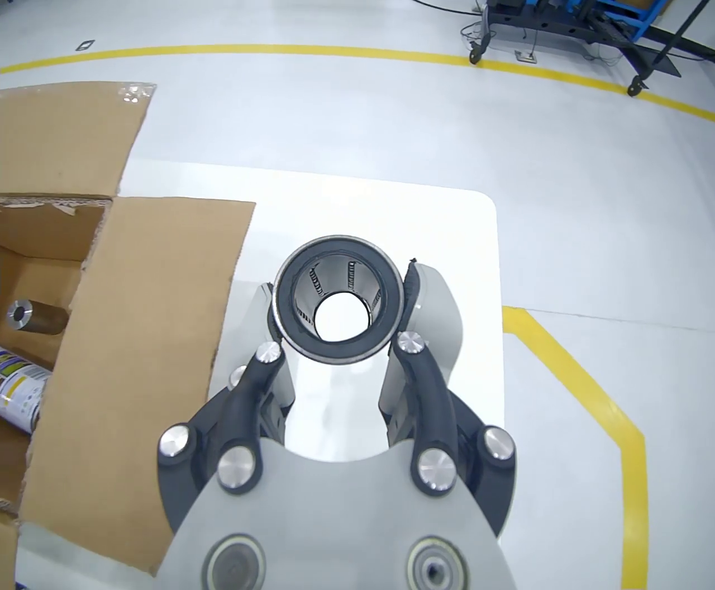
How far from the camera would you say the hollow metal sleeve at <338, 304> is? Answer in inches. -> 13.4 inches.
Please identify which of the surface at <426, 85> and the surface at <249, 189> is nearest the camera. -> The surface at <249, 189>.
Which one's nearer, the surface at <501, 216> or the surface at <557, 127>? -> The surface at <501, 216>.
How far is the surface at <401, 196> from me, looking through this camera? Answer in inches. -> 15.2 inches.
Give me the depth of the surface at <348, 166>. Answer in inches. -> 46.6 inches.
